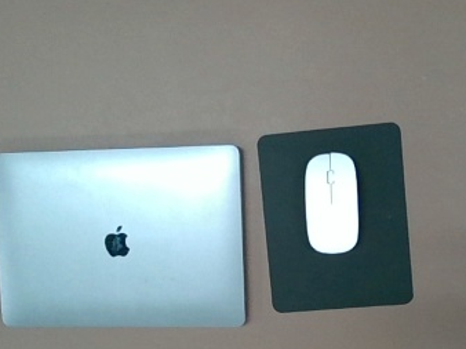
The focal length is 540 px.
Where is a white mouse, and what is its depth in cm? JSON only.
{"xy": [331, 175], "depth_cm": 59.8}
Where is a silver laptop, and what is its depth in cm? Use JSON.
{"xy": [116, 237], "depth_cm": 63.2}
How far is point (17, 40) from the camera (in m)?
0.63
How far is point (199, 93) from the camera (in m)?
0.62
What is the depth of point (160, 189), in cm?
62.3
